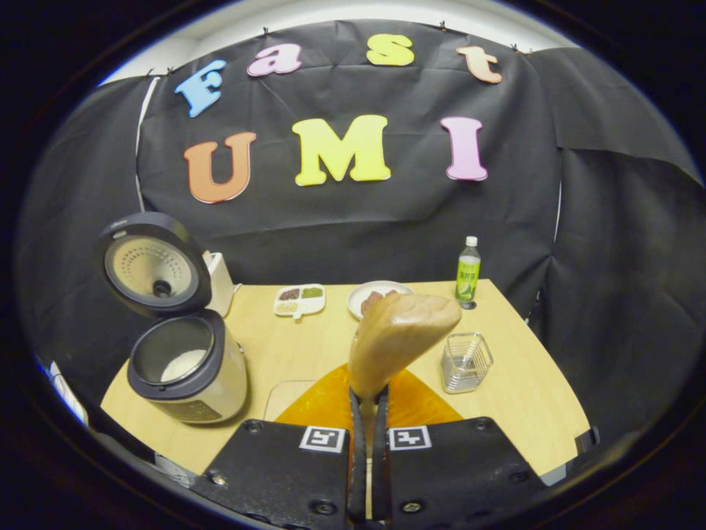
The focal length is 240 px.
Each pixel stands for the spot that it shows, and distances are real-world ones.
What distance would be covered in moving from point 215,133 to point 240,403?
982 mm

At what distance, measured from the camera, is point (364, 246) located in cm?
88.7

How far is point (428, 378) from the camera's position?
16.24 inches

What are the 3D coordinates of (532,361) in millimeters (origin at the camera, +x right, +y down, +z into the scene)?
(406, 249, 377)

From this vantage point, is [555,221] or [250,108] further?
[555,221]

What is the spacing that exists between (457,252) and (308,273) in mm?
603

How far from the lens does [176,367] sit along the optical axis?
364mm

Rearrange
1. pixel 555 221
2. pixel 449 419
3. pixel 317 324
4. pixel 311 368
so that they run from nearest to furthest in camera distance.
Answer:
pixel 449 419
pixel 311 368
pixel 317 324
pixel 555 221

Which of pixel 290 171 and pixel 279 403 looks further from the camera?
pixel 290 171

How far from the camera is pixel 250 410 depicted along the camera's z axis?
352mm

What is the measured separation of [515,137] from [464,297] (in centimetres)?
79.2

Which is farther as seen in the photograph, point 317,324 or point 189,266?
point 317,324

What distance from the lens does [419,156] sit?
753mm

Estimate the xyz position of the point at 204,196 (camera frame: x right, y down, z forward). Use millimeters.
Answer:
(-589, -310, 762)

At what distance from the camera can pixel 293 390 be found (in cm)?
41.0

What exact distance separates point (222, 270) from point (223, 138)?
57.6 centimetres

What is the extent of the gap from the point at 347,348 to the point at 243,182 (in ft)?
2.461

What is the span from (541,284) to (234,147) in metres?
1.506

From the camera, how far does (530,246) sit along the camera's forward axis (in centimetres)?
81.9

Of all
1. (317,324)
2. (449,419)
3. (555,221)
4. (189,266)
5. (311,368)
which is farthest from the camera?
(555,221)

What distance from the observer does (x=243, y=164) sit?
2.449 feet

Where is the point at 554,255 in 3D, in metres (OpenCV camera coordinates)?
(0.903, -0.055, 0.769)

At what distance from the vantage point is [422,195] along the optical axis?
0.803 meters
